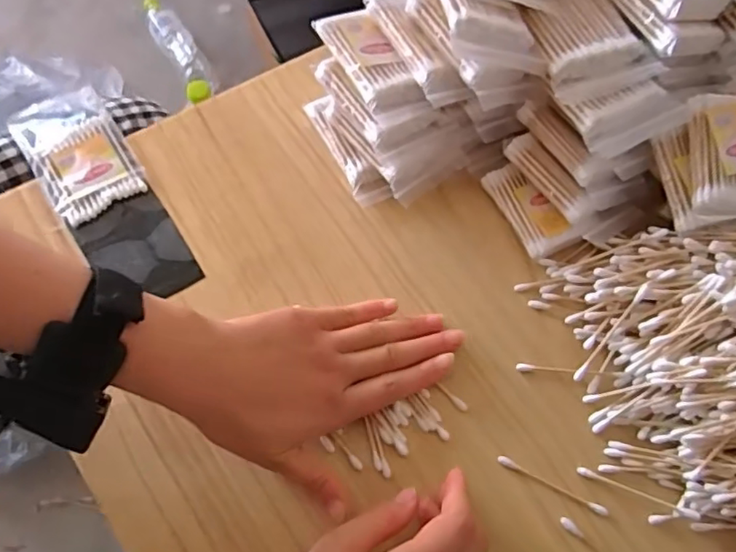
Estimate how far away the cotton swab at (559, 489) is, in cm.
35.7
